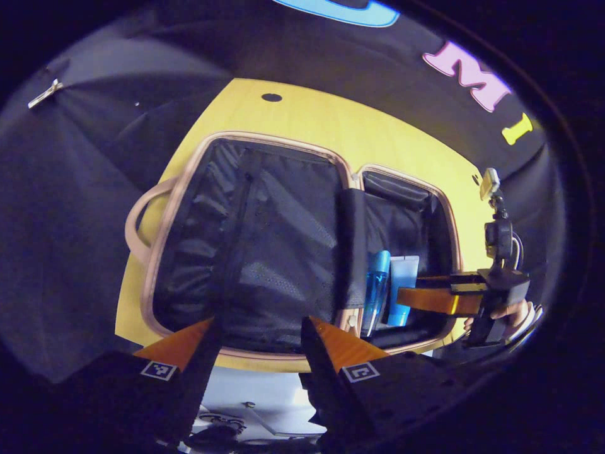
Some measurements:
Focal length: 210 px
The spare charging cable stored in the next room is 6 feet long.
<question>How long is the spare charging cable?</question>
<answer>6 feet</answer>
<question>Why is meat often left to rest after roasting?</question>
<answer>So it keeps more of its juices</answer>
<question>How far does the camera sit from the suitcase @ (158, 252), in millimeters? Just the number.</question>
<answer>178</answer>
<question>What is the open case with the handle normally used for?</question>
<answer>Carrying belongings when travelling</answer>
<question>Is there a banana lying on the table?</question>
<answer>No, there isn't.</answer>
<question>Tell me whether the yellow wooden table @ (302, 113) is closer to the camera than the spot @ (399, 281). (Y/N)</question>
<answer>N</answer>
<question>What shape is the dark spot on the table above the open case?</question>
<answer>The dark spot is a small oval.</answer>
